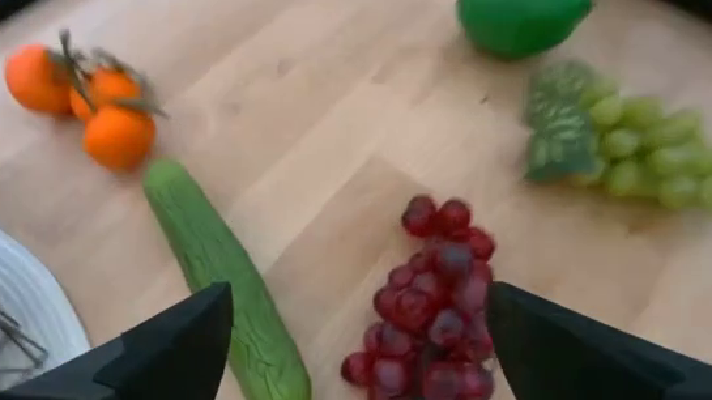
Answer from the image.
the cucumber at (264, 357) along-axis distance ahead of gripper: 0.069m
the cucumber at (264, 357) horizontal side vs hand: left
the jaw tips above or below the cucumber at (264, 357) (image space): above
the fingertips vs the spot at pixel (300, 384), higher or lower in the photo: higher
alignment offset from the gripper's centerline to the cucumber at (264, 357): left: 0.036m, down: 0.067m
